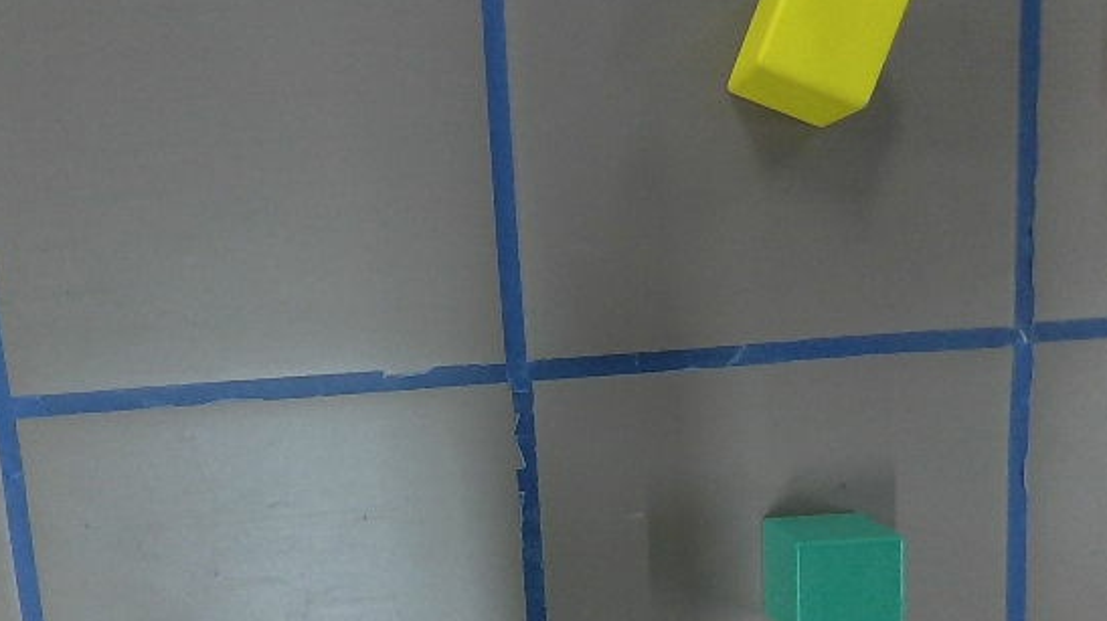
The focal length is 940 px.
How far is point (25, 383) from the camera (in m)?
0.430
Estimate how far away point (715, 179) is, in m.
0.429
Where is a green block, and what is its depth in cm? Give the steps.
Location: (832, 565)
Edge pixels: (766, 583), (903, 579)
Apparent size = √((903 - 766)² + (583 - 579)²) = 137 px
Actual size ≈ 6.1 cm
Depth = focal length × actual size / apparent size = 940 × 6.1 / 137 = 41.9 cm
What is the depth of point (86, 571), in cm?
44.5
